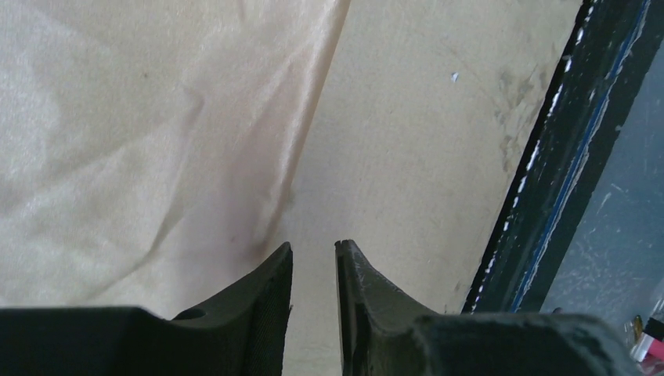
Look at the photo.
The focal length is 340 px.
Which is at a greater distance from the camera, the point at x=410, y=111 or the point at x=640, y=145?
1. the point at x=640, y=145
2. the point at x=410, y=111
Answer: 1.
What's the as-the-crow-flies distance from the point at x=524, y=182 to the point at x=507, y=140?
1. 0.05 m
2. 0.07 m
Answer: 1.
i need the depth for the point at x=467, y=116
1. 0.42 m
2. 0.21 m
Answer: 2.
Please report the distance between the lens and the point at x=596, y=215.
1. 0.17 m
2. 0.33 m
Answer: 2.
The point at x=528, y=213 or the point at x=507, y=140: which one is nearer the camera?
1. the point at x=507, y=140
2. the point at x=528, y=213
Answer: 1.
How far away from the viewer does the point at x=524, y=182 sit?
1. 1.86 m
2. 0.97 m
3. 0.51 m
4. 0.26 m
Answer: 4.
